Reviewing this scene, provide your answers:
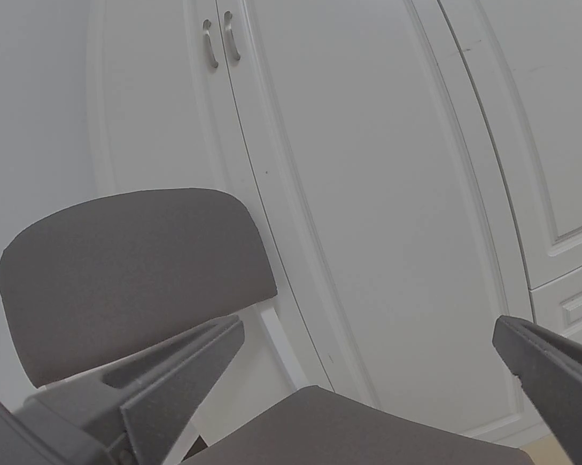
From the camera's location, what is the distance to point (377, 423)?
1.005 feet

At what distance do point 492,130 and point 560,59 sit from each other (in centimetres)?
21.2

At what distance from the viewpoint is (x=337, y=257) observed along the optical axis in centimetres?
45.6

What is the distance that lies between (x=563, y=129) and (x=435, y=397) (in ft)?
1.834

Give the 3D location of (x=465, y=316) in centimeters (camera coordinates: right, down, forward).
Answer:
(28.9, 15.8, 41.1)

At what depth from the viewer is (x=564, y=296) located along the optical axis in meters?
0.347

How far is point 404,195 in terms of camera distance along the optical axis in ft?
1.327

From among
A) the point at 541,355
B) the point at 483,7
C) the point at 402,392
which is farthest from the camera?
the point at 402,392

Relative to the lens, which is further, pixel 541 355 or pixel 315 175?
pixel 315 175

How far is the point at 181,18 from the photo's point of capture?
1.546 feet

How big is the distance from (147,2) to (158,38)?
12.5 centimetres

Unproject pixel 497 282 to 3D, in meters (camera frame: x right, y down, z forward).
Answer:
(0.339, 0.098, 0.384)

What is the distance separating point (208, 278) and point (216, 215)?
0.094 m

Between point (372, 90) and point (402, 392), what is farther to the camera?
point (402, 392)

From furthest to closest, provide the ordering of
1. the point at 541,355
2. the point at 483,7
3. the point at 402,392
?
the point at 402,392
the point at 483,7
the point at 541,355

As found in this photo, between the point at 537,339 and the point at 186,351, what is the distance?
0.101 m

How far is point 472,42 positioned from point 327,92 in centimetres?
26.6

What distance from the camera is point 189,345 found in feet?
0.271

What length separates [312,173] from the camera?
443 mm

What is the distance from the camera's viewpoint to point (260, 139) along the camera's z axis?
0.459 m

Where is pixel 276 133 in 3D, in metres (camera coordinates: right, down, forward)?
(-0.029, -0.162, 0.449)

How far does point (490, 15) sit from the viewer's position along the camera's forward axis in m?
0.296

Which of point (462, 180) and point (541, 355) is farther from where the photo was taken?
point (462, 180)
